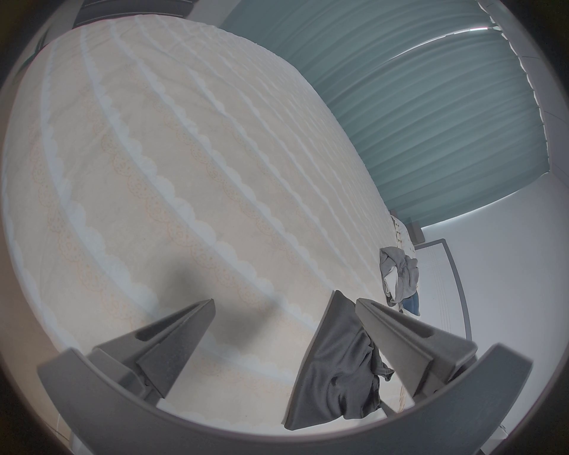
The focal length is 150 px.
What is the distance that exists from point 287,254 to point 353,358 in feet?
0.781

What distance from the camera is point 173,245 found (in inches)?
4.48

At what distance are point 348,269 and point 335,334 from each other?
0.152m

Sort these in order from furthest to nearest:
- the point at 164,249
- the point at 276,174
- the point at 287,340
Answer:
the point at 276,174
the point at 287,340
the point at 164,249

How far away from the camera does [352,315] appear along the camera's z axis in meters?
0.242

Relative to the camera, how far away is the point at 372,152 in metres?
1.269

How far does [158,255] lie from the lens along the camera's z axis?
4.04 inches

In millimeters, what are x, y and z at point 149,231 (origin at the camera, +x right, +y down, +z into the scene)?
(-110, 3, 101)

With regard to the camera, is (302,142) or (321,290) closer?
(321,290)

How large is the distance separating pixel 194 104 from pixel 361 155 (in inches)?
61.62

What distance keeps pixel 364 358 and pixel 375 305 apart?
0.313 metres

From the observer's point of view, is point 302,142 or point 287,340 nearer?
point 287,340

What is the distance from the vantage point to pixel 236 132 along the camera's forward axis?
20.6cm

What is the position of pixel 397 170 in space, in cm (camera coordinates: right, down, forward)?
(112.0, -56.5, 124.6)

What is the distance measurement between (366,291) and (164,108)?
0.535 metres

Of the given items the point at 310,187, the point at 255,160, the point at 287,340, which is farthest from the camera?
the point at 310,187

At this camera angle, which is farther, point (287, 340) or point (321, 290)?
point (321, 290)

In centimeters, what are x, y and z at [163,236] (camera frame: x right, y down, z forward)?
(-10.1, 0.8, 10.9)

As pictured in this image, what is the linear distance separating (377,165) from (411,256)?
921 millimetres

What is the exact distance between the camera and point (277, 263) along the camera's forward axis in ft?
0.613

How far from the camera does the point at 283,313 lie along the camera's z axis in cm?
16.9

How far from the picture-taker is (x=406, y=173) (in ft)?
3.984

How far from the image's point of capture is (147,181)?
0.108 meters
